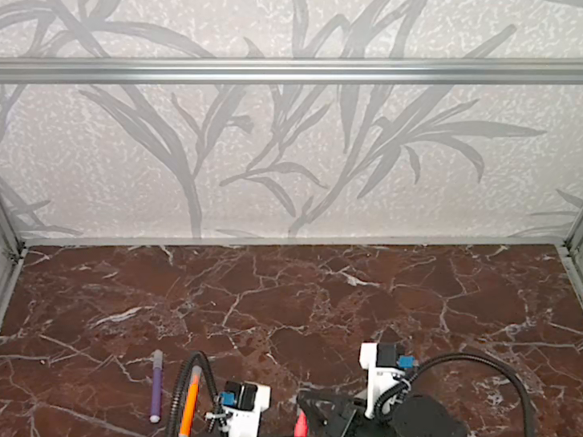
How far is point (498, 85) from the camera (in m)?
1.020
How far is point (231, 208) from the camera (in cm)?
122.2
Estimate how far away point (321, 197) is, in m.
1.201
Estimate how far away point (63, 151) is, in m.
1.111
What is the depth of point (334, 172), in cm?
115.6
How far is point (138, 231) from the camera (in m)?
1.269
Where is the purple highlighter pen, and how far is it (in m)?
(155, 410), 0.977 m
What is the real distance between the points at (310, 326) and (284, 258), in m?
0.182
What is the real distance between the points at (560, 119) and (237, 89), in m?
0.588
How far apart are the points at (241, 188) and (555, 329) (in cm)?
65.6
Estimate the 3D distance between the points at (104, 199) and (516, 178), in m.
0.823
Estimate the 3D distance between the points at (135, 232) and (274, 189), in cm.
32.2
